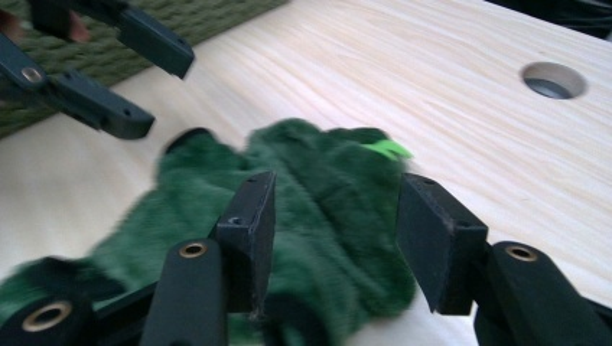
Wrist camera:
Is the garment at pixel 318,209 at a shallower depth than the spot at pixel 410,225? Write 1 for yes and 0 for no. 0
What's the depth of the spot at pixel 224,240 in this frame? 71 mm
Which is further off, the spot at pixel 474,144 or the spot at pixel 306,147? the spot at pixel 474,144
